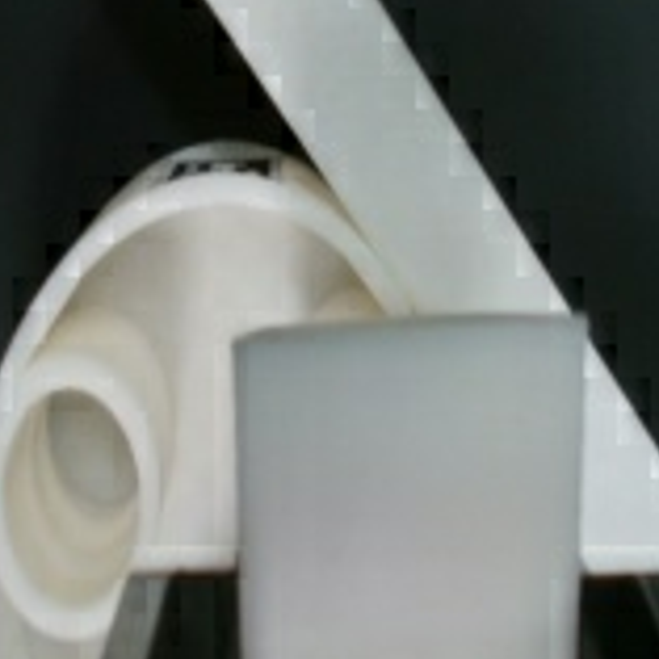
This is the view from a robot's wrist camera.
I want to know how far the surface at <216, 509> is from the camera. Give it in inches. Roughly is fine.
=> about 6 inches
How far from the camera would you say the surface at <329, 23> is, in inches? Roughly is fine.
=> about 5 inches
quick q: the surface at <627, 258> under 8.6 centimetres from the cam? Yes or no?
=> no
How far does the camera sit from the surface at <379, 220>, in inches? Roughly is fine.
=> about 5 inches
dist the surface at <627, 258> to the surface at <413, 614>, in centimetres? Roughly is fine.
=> about 11 centimetres
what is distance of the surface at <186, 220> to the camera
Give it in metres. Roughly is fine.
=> about 0.15 metres
